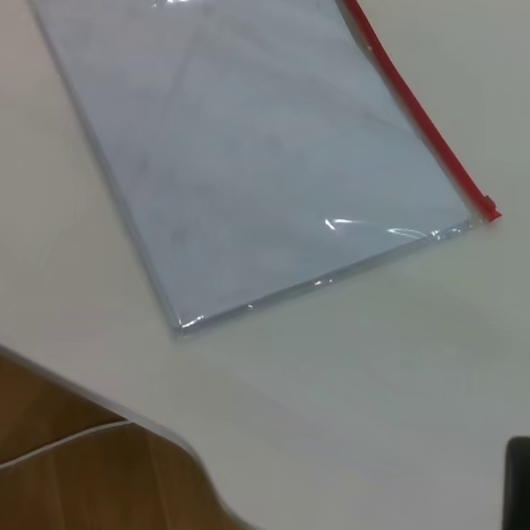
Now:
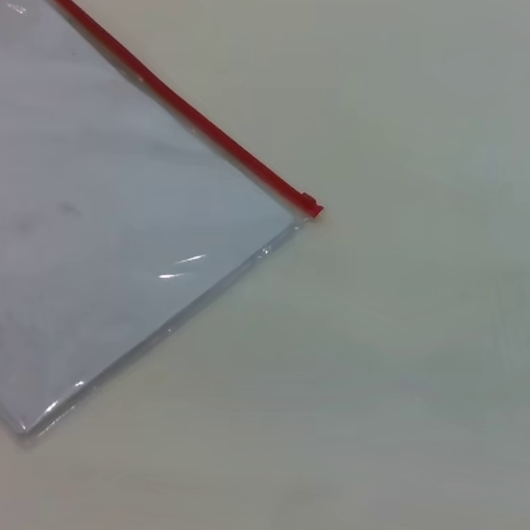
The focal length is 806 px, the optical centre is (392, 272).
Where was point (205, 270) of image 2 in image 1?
[376, 238]
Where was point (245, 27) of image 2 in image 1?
[477, 27]
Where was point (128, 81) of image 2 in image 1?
[357, 46]
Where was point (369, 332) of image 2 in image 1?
[510, 346]
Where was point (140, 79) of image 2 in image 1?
[369, 47]
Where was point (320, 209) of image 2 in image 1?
[498, 215]
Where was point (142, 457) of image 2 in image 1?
[274, 387]
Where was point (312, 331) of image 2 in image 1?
[457, 327]
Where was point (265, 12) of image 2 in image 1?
[499, 19]
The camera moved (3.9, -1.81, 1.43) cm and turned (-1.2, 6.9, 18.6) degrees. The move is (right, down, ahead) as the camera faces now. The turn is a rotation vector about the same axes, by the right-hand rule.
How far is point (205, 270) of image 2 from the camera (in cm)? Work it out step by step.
Match in image 1: (376, 238)
Lens distortion: small
Corrected for the turn = (376, 238) rotated by (1.2, -6.9, -18.6) degrees = (267, 244)
Parallax in x = 267 - 205 = 62 px
Pixels from centre = 267 - 392 = -125 px
Depth = (focal length * move right - pixels from centre * move ahead) / parallax = (806 * 3.9 - (-125) * 1.43) / 62 = (3143.4 - (-178.75)) / 62 = 3322.15 / 62 = 53.6 cm
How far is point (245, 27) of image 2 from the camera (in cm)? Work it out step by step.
Match in image 1: (477, 27)
Lens distortion: small
Corrected for the turn = (477, 27) rotated by (1.2, -6.9, -18.6) degrees = (296, 10)
Parallax in x = 296 - 245 = 51 px
Pixels from centre = 296 - 392 = -96 px
Depth = (focal length * move right - pixels from centre * move ahead) / parallax = (806 * 3.9 - (-96) * 1.43) / 51 = (3143.4 - (-137.28)) / 51 = 3280.68 / 51 = 64.3 cm
